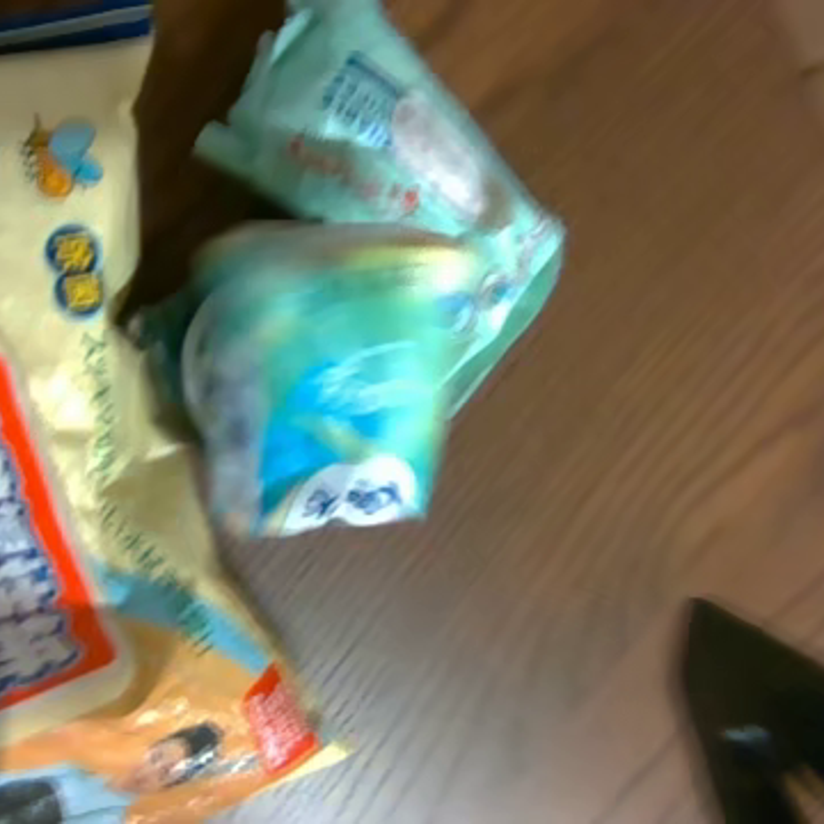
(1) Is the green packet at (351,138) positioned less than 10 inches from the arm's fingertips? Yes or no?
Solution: Yes.
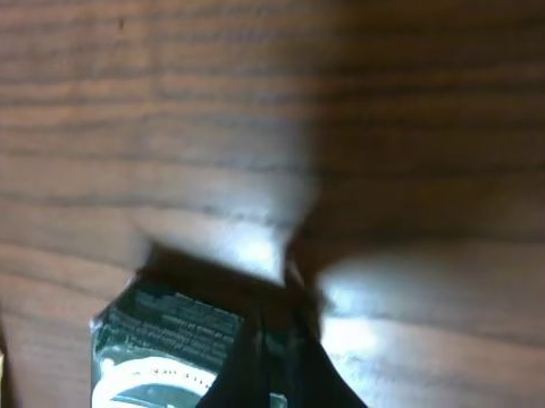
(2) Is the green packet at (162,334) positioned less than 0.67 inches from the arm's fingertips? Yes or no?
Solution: No.
